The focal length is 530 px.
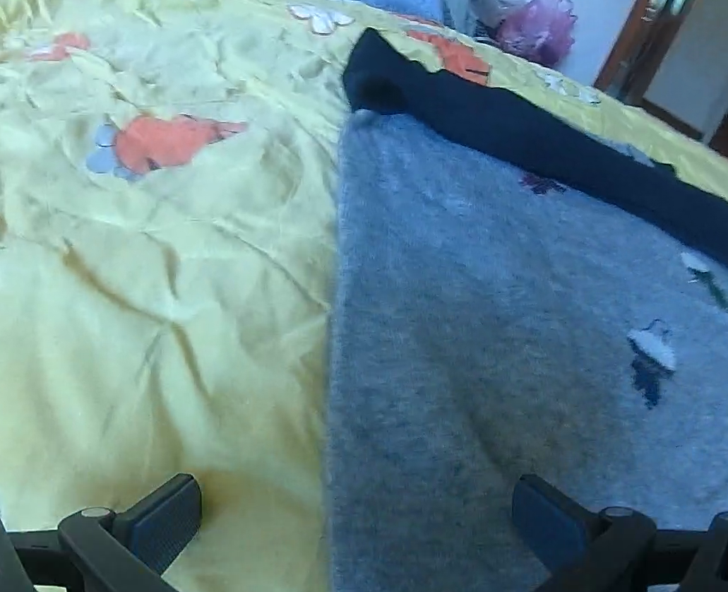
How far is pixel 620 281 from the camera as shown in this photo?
0.987 feet

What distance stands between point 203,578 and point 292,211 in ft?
0.569

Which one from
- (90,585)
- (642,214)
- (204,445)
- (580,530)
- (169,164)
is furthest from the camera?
(642,214)

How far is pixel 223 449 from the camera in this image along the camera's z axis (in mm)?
157

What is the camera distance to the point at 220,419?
0.537 feet

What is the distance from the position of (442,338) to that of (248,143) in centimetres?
15.6

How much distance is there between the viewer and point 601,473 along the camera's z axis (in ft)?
0.623

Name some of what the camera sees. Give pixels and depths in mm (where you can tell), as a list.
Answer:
- yellow bedspread (82,238): 203 mm
- dark navy band (563,160)
- fuzzy grey-blue knit garment (541,344): 234 mm

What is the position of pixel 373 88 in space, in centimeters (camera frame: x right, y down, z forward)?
(0.7, -14.1, 34.0)

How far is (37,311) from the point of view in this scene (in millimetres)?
169

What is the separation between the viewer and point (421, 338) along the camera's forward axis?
0.699ft

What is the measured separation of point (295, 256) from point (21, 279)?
0.117 metres

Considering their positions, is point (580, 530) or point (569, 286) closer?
point (580, 530)

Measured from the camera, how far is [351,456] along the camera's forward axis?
0.166 m

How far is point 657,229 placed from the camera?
38.7cm

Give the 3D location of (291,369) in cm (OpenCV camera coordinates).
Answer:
(-2.6, 2.6, 18.6)

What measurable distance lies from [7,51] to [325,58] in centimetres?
29.9

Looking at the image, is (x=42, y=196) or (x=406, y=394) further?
(x=42, y=196)
